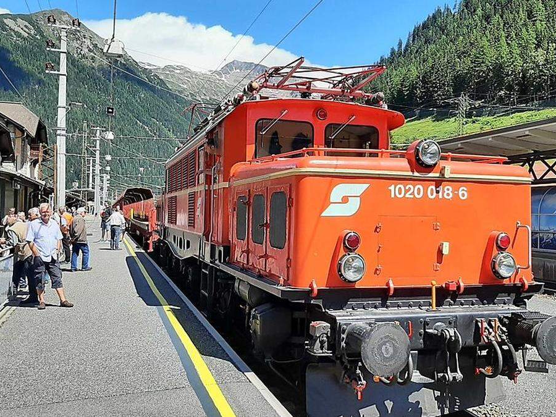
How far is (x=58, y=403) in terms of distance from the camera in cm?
547

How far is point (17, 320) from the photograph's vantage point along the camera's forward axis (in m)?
9.15

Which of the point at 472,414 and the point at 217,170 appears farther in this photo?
the point at 217,170

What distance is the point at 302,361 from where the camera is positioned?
6.30 m

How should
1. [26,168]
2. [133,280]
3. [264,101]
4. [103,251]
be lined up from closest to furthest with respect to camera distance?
[264,101], [133,280], [103,251], [26,168]

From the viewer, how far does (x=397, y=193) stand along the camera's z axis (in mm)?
5518

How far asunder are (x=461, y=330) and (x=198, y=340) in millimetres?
3770

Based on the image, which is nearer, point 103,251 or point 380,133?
point 380,133

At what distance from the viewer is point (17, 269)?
1155 centimetres

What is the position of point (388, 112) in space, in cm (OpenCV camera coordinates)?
(148, -129, 759)

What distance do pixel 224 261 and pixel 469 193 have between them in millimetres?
3517

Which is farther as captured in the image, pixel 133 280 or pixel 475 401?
pixel 133 280

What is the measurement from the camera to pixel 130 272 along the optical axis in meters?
15.6

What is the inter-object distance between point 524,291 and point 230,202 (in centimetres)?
378

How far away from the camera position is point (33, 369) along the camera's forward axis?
653 cm

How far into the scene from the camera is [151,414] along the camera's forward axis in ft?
17.0

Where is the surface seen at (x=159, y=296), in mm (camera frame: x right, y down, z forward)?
(-2323, 1728, 11469)

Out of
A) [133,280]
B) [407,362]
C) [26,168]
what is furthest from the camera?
[26,168]

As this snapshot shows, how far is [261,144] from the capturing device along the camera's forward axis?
739cm

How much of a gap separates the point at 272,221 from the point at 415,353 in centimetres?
197

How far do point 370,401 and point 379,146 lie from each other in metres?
3.57

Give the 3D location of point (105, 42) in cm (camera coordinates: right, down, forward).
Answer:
(-663, -640, 2261)

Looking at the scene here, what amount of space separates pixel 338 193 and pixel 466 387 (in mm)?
2254
